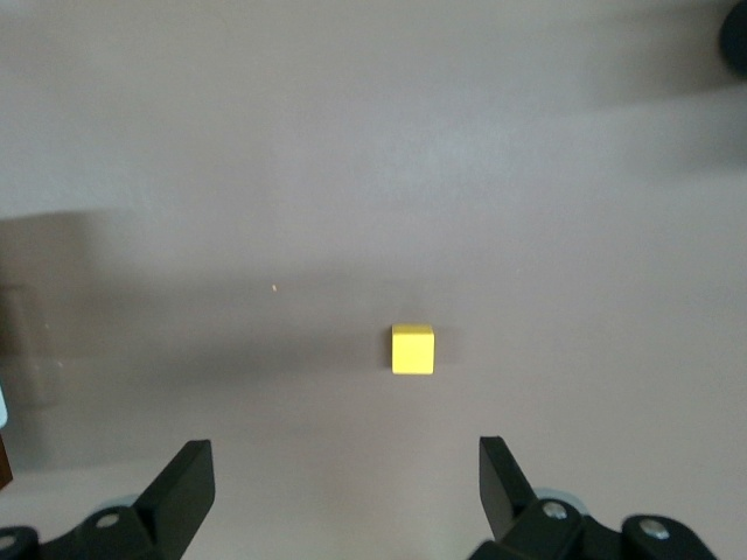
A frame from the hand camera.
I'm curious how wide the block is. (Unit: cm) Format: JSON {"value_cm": 5.1}
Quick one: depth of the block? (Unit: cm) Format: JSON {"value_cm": 53.8}
